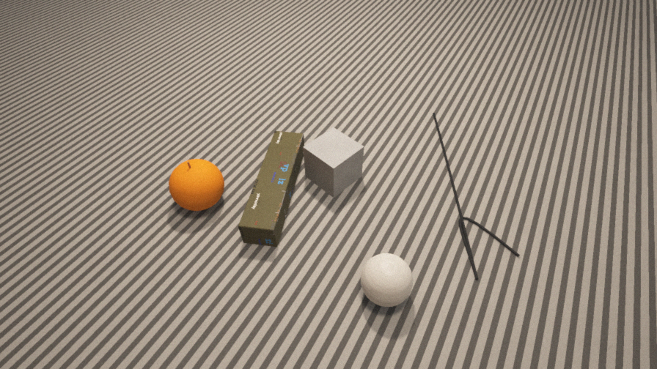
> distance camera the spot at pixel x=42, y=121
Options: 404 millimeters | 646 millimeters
646 millimeters
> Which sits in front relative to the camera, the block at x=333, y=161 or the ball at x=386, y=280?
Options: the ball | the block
the ball
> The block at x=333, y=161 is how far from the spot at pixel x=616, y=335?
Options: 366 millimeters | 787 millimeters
366 millimeters
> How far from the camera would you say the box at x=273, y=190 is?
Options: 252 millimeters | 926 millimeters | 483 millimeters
483 millimeters
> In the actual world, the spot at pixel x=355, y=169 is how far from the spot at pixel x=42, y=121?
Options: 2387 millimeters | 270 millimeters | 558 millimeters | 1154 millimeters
558 millimeters
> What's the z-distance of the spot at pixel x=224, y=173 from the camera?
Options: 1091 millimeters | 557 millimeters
557 millimeters
